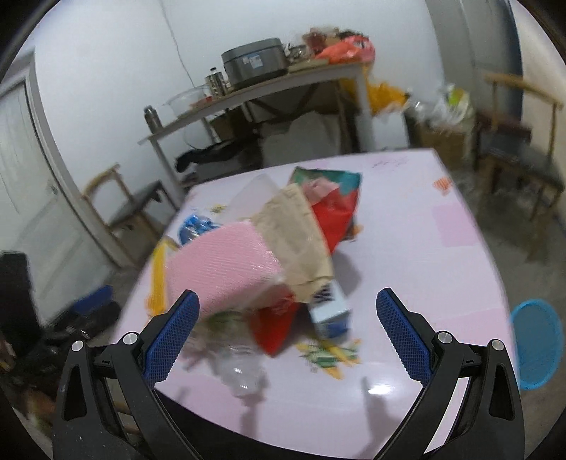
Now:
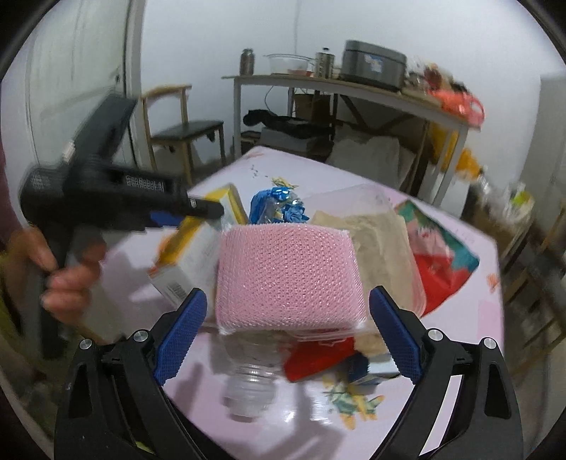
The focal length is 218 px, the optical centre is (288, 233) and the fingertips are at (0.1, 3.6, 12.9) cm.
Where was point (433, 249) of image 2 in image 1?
[324, 192]
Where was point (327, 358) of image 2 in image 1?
[287, 323]
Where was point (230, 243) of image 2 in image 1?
[170, 271]
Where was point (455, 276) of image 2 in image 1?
[349, 200]
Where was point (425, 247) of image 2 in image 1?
[318, 194]
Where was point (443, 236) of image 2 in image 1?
[327, 177]
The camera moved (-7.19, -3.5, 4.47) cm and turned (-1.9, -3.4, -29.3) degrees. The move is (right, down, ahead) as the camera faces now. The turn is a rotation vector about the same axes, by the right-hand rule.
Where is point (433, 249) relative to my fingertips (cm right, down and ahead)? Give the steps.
In image 1: (324, 192)
Lens distortion: too large to triangulate
Depth by eye ≈ 18.1 cm
Right of the camera ≈ 14.3 cm
Down from the camera ≈ 1.6 cm
From the fingertips = (right, down, depth) - fingertips = (14.3, 1.6, 18.1) - (0.1, 3.6, 12.9) = (14.2, -2.0, 5.2) cm
Is that point where the fingertips would close? no
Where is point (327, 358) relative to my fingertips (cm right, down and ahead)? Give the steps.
In image 1: (287, 323)
Lens distortion: too large to triangulate
Depth by eye ≈ 17.0 cm
Right of the camera ≈ 3.5 cm
Down from the camera ≈ 11.3 cm
From the fingertips = (right, down, depth) - fingertips = (3.5, 11.3, 17.0) - (0.1, 3.6, 12.9) = (3.4, 7.7, 4.1) cm
Is that point where the fingertips would close? no
